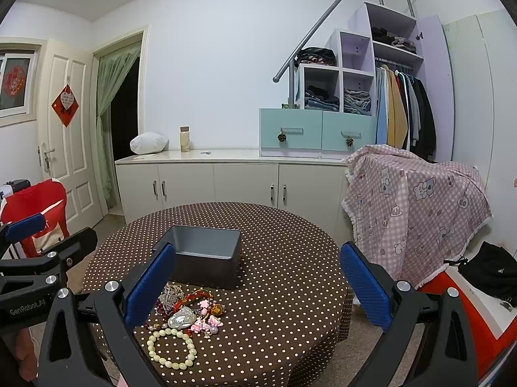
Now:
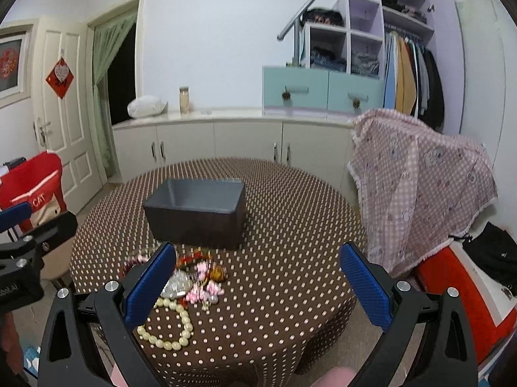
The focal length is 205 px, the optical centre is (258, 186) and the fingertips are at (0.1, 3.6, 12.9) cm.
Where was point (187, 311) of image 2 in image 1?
[192, 339]
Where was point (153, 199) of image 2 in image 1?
[159, 244]
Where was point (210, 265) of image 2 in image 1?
[211, 302]
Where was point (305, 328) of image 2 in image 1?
[291, 354]
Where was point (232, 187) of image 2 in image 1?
[230, 235]
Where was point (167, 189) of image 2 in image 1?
[172, 235]
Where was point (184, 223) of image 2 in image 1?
[187, 266]
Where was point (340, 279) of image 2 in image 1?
[329, 311]
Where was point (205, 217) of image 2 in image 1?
[206, 261]
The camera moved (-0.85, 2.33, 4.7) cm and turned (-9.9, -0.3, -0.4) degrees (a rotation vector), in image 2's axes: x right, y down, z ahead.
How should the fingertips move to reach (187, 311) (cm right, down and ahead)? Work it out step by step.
Match in image 1: (192, 339)
Lens distortion: too large to triangulate
Depth by eye ≈ 18.6 cm
Right of the camera ≈ -7.9 cm
Down from the camera ≈ 14.0 cm
Offset = (right, down, depth) - fingertips = (-7.9, 14.0, 18.6) - (0.1, 3.6, 12.9) = (-8.0, 10.4, 5.7) cm
Is that point where the fingertips would close? no
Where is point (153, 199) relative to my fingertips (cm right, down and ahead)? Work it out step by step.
Match in image 1: (159, 244)
Lens distortion: too large to triangulate
Depth by eye ≈ 27.3 cm
Right of the camera ≈ -15.5 cm
Down from the camera ≈ 2.0 cm
Offset = (right, down, depth) - fingertips = (-15.5, 2.0, 27.3) - (0.1, 3.6, 12.9) = (-15.6, -1.6, 14.4) cm
Is that point where the fingertips would close? no
